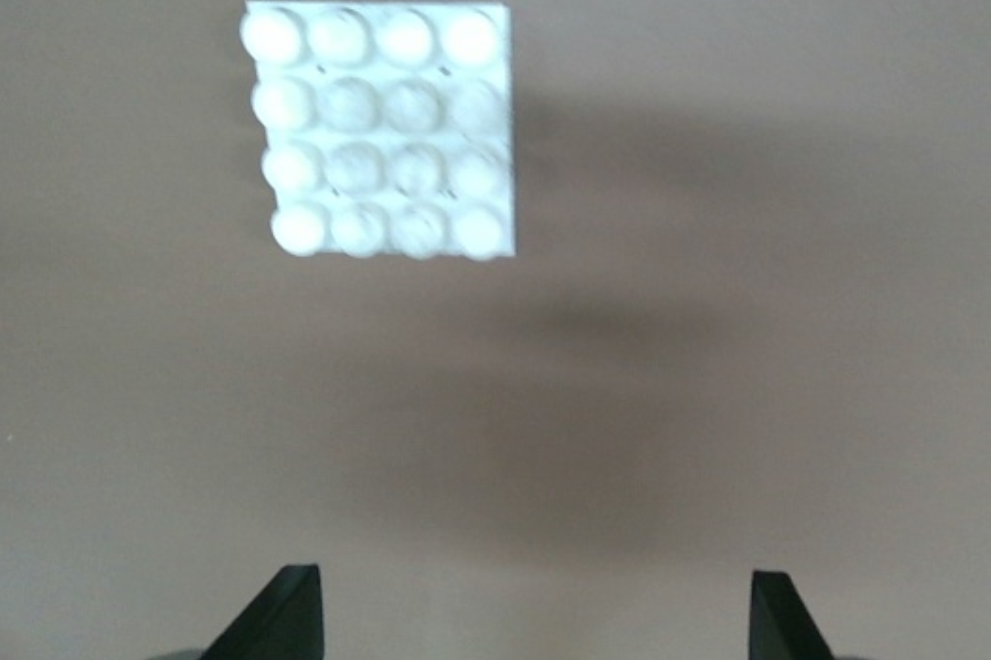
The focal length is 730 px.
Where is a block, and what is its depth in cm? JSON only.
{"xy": [379, 99], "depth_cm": 36.5}
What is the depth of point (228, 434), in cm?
45.8
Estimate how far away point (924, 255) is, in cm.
40.3
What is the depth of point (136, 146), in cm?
39.0
